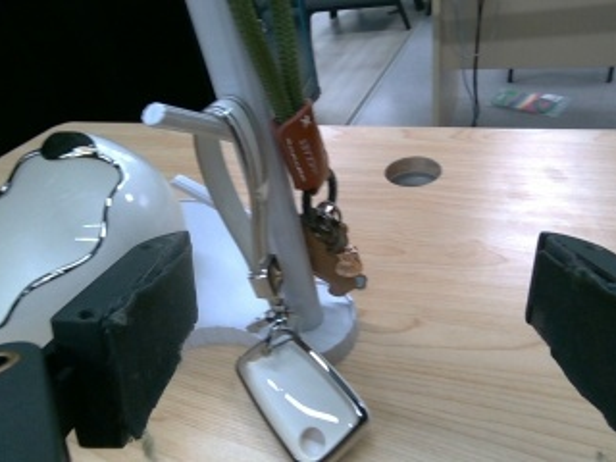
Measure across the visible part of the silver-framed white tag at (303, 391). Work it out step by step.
Real span ≈ 4.0 cm
Endpoints: (267, 422), (332, 368)
Span in the image = √((332 - 267)² + (422 - 368)²) = 85 px
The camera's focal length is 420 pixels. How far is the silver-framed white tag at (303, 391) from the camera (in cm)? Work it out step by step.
Depth = focal length · real span / span in the image = 420 · 4.0 / 85 = 19.8 cm
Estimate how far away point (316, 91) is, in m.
2.096
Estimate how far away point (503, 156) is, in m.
0.367
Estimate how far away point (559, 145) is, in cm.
36.7
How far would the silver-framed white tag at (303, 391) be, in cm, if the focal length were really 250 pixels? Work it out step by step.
Depth = focal length · real span / span in the image = 250 · 4.0 / 85 = 11.8 cm
